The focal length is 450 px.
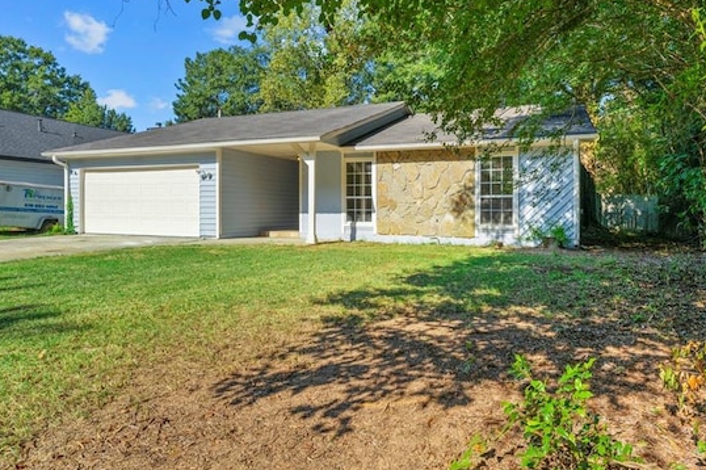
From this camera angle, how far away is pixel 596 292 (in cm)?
547

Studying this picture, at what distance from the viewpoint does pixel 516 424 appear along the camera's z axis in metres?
2.37

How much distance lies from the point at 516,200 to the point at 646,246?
341 cm

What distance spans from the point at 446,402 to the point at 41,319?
405 cm

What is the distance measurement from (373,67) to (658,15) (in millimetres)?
23169

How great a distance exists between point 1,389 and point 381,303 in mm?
3296

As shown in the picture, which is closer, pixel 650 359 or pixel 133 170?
pixel 650 359

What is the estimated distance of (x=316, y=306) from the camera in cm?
501

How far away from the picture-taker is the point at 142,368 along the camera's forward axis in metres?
3.32

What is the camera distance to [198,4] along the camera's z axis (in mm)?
2844

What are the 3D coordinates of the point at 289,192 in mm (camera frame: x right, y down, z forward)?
(-2226, -1512, 16089)

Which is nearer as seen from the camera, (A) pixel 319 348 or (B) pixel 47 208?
(A) pixel 319 348

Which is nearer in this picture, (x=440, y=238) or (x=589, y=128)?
(x=589, y=128)

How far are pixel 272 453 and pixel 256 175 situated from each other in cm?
1265

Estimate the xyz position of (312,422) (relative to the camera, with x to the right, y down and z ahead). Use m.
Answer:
(-0.21, 1.01, 2.51)

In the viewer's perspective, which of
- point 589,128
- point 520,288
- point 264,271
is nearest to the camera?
point 520,288

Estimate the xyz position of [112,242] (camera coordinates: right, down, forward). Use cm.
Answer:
(-624, 18, 1212)

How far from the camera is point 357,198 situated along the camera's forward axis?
12.4m

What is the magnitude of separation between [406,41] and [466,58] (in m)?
0.80

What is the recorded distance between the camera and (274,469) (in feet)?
6.91

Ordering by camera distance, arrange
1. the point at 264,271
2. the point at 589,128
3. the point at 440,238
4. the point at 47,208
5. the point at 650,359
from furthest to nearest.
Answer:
the point at 47,208, the point at 440,238, the point at 589,128, the point at 264,271, the point at 650,359

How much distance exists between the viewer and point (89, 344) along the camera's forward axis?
3818 mm

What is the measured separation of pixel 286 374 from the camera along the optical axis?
316 centimetres
